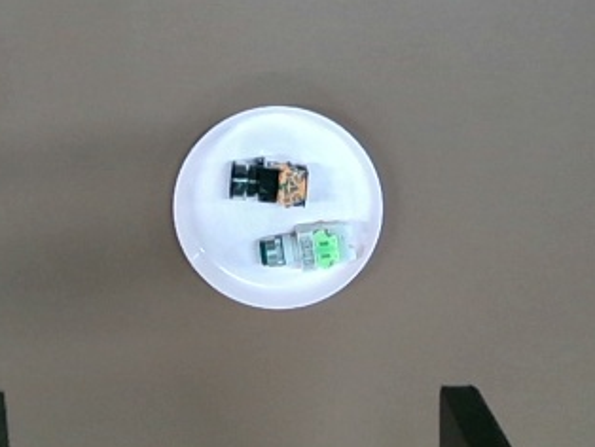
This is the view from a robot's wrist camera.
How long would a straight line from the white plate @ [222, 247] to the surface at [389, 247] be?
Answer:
151 mm.
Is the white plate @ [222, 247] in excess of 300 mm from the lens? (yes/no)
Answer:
Yes.
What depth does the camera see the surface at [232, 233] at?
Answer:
666 mm.
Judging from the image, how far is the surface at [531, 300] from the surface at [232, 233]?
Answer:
283 mm.
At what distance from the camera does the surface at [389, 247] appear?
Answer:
679 mm.
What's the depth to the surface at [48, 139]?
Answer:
647 mm.
